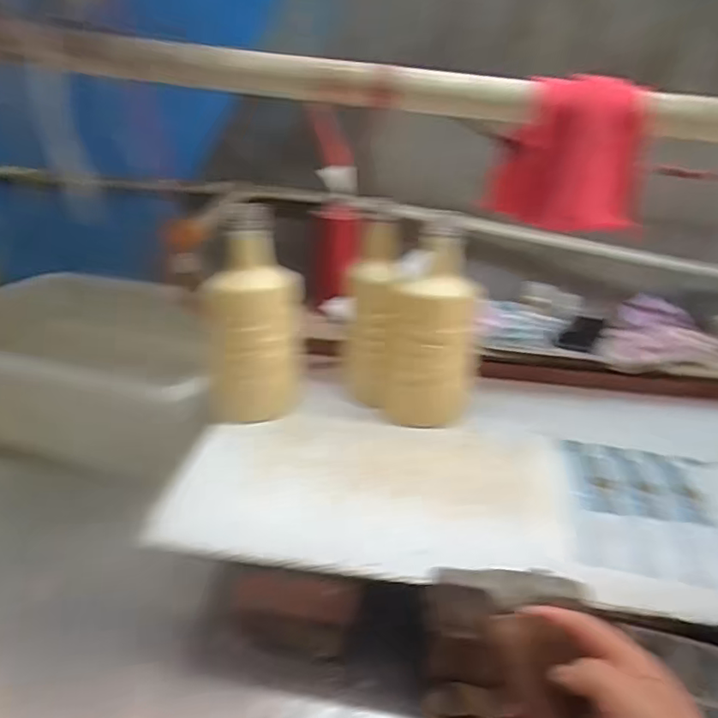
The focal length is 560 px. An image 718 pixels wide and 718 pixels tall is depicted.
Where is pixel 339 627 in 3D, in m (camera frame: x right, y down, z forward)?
(-0.018, 0.254, 0.530)

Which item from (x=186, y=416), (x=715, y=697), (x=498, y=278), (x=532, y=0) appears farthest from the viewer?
(x=498, y=278)

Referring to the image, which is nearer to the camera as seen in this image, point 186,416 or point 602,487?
point 602,487

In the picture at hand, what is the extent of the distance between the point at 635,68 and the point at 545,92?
378mm

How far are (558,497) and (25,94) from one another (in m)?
0.791

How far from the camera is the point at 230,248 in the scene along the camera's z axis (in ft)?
2.133

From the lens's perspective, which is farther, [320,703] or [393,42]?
[393,42]

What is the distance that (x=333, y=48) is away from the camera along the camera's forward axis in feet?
2.986

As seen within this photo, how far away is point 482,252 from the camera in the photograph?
50.45 inches

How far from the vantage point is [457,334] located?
2.187 feet

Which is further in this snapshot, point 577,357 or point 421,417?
point 577,357

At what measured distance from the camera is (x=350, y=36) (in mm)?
895

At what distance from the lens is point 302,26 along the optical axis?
92.5 cm

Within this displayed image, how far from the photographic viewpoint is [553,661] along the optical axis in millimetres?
372

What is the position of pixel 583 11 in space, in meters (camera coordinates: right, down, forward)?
(0.319, -0.494, 0.796)

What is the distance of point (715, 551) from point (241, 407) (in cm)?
52.0

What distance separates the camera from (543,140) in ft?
1.863

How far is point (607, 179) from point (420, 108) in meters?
0.201

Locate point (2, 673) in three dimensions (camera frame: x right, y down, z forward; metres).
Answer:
(-0.343, 0.303, 0.539)

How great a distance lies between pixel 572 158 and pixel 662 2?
376mm

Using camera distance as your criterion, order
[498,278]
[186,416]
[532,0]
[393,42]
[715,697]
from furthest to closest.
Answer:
1. [498,278]
2. [393,42]
3. [532,0]
4. [186,416]
5. [715,697]

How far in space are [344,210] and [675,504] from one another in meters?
0.639

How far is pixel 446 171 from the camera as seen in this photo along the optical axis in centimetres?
87.0
